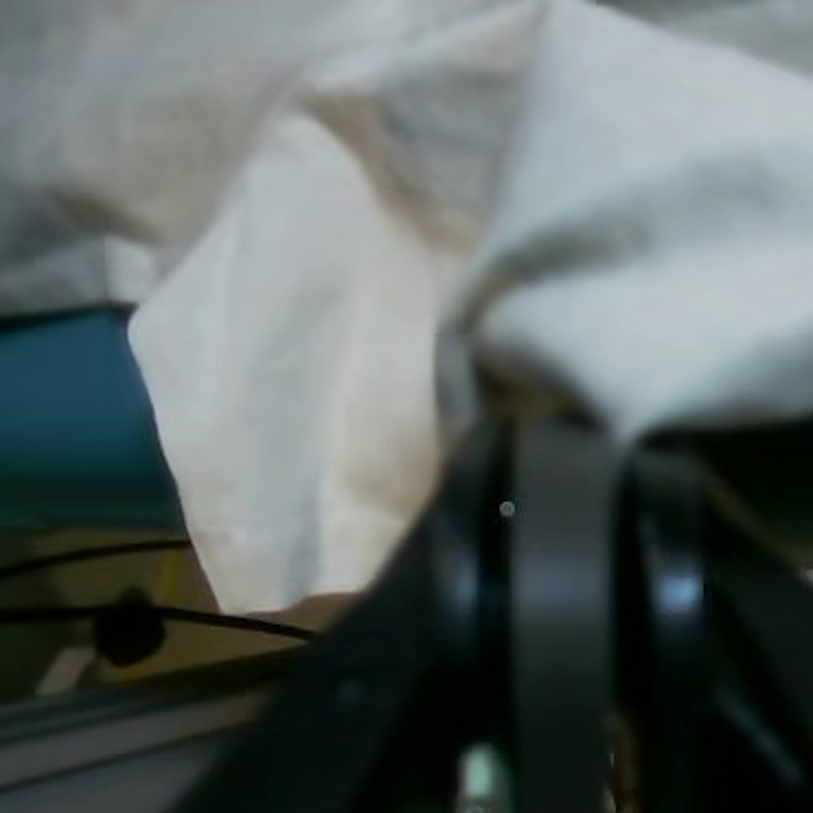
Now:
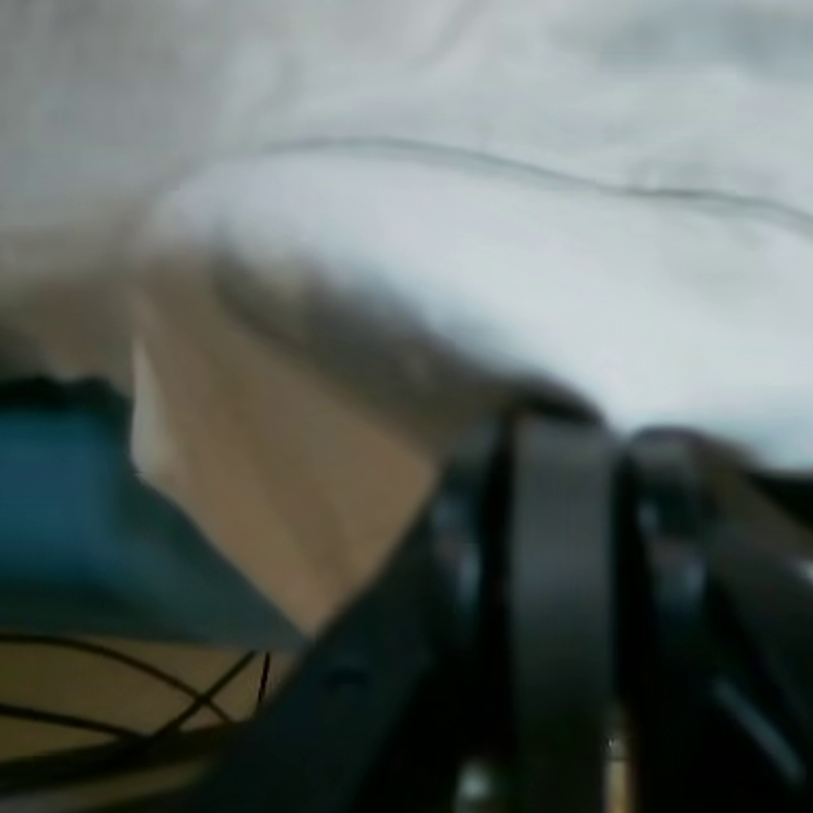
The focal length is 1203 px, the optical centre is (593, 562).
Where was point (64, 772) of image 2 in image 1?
[243, 680]
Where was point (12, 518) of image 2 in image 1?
[103, 411]
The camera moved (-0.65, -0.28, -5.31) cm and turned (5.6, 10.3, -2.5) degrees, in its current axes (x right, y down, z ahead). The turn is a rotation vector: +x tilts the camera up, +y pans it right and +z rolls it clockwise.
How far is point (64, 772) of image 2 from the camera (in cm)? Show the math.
In image 1: (243, 680)
Lens distortion: small
With the camera's turn undone = (243, 680) rotated by (-5.6, -10.3, 2.5) degrees = (-23, 792)
Parallax in x = -23 - 64 = -87 px
Pixels from centre = -23 - 593 = -616 px
Depth = (focal length * move right - pixels from centre * move ahead) / parallax = (1203 * (-0.65) - (-616) * (-5.31)) / (-87) = (-781.95 - 3270.96) / (-87) = -4052.91 / (-87) = 46.6 cm
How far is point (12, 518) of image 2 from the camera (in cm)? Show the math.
In image 1: (103, 411)
Lens distortion: small
With the camera's turn undone = (103, 411) rotated by (-5.6, -10.3, 2.5) degrees = (-161, 493)
Parallax in x = -161 - 12 = -173 px
Pixels from centre = -161 - 593 = -754 px
Depth = (focal length * move right - pixels from centre * move ahead) / parallax = (1203 * (-0.65) - (-754) * (-5.31)) / (-173) = (-781.95 - 4003.74) / (-173) = -4785.69 / (-173) = 27.7 cm
